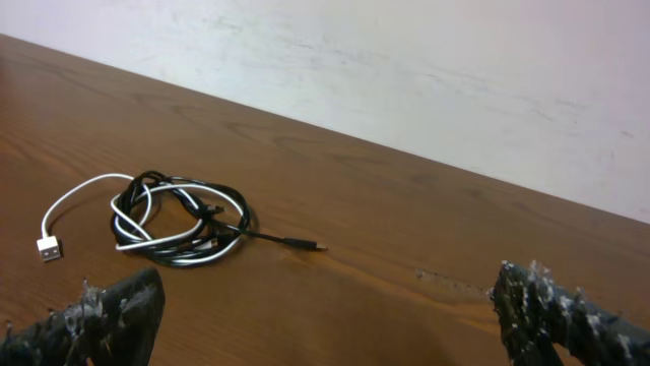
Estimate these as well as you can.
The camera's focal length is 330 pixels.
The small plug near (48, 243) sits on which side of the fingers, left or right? Relative to my fingers, the small plug near (48, 243) is on my left.
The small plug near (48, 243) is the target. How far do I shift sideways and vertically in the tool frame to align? The sideways and vertical offset from the gripper's axis to the small plug near (48, 243) is 0.243 metres left and 0.098 metres down.
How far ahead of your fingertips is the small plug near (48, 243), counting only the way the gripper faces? The forward offset of the small plug near (48, 243) from the gripper's fingertips along the gripper's pointing direction is 0.166 metres.
